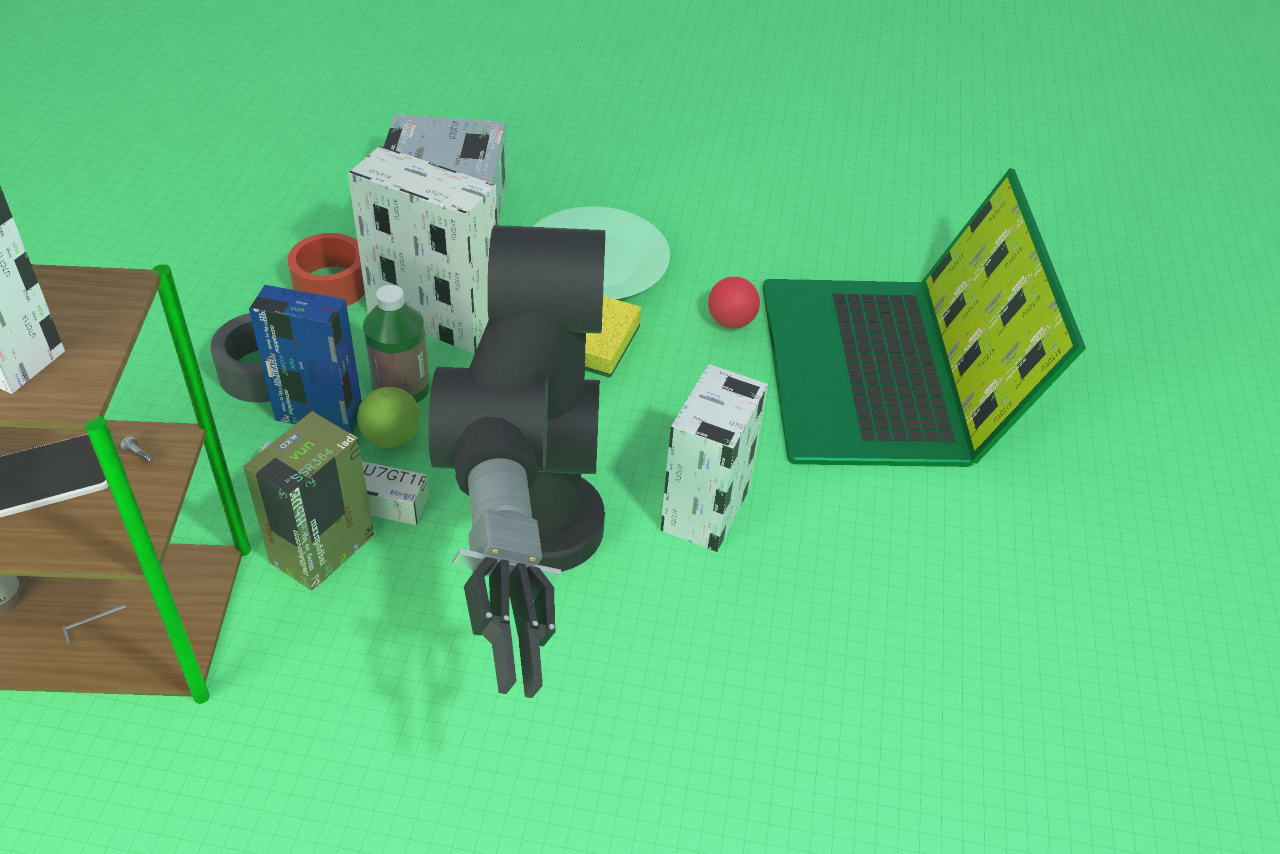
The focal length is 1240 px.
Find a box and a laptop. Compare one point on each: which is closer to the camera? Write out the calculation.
Box: at (310, 499), depth ~ 120.7 cm
Laptop: at (924, 348), depth ~ 157.4 cm
Depths: 120.7 < 157.4
Answer: box
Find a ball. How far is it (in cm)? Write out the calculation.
Pixel: (734, 302)
Edges: (734, 276), (734, 328)
Span in pixels = 328 - 276 = 52 px
Actual span ~ 6.5 cm
Distance from the camera = focal length * actual span / span in pixels = 1240 * 6.5 / 52 = 155.0 cm
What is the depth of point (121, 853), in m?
1.087
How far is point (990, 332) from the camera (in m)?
1.480
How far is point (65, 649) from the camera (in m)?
1.216
